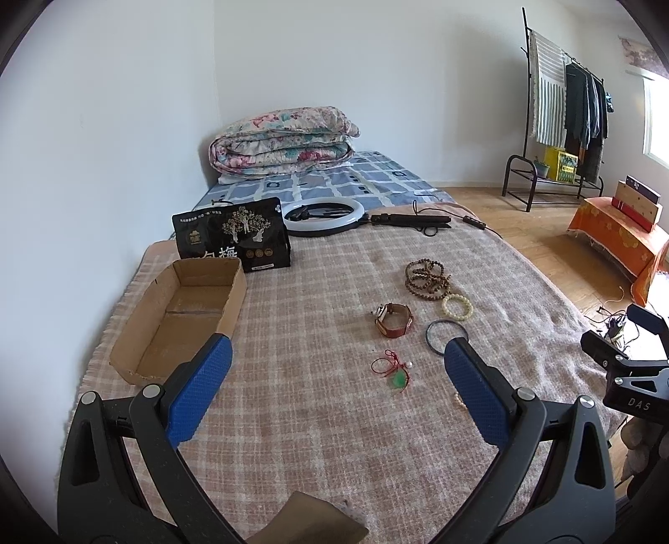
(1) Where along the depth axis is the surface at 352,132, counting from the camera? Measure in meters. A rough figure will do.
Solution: 1.16 m
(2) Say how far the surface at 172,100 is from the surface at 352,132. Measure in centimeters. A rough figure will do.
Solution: 85 cm
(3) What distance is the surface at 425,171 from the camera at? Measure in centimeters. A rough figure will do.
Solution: 184 cm
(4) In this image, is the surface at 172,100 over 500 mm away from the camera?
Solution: Yes
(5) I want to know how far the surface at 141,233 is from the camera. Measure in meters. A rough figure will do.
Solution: 0.58 m
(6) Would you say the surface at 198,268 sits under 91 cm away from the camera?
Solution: Yes
